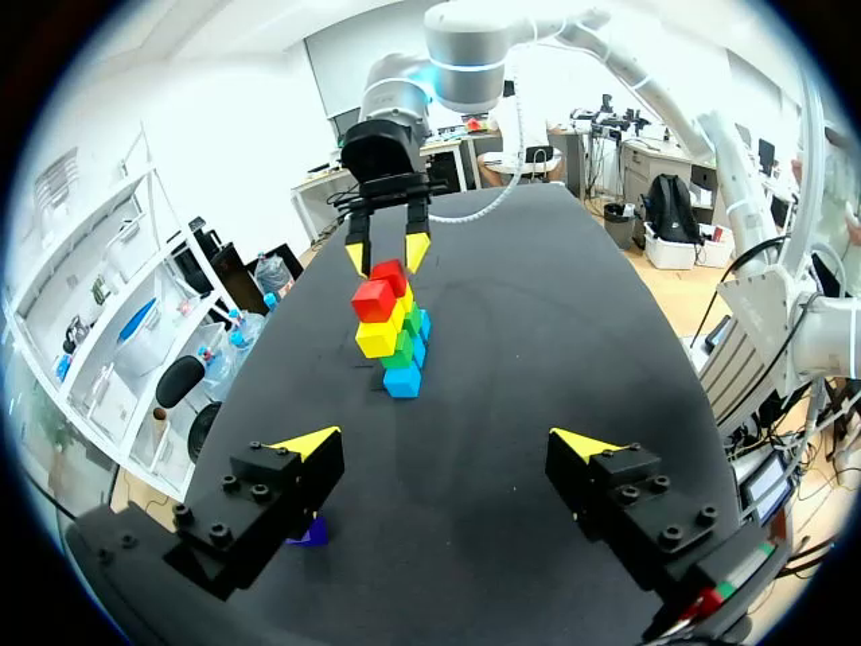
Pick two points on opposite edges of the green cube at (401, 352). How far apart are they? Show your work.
Actual span ≈ 3.7 cm
Edge pixels: (391, 368), (411, 339)
Apparent span = √((411 - 391)² + (368 - 339)²) = 35 px
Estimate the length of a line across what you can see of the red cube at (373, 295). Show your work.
Actual span ≈ 4.0 cm
Edge pixels: (373, 280), (373, 322)
Apparent span = 322 - 280 = 42 px
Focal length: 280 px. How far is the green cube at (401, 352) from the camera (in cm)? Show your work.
Distance from the camera = focal length × actual span / apparent span = 280 × 3.7 / 35 = 29.6 cm
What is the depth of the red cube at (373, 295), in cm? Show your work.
Distance from the camera = focal length × actual span / apparent span = 280 × 4.0 / 42 = 26.7 cm
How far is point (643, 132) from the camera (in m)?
1.40
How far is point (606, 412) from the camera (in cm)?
24.2
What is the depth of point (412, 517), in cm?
21.2
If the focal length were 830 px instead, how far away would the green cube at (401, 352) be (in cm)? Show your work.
Distance from the camera = focal length × actual span / apparent span = 830 × 3.7 / 35 = 87.7 cm
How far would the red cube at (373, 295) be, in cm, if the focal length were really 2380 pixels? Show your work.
Distance from the camera = focal length × actual span / apparent span = 2380 × 4.0 / 42 = 226.7 cm
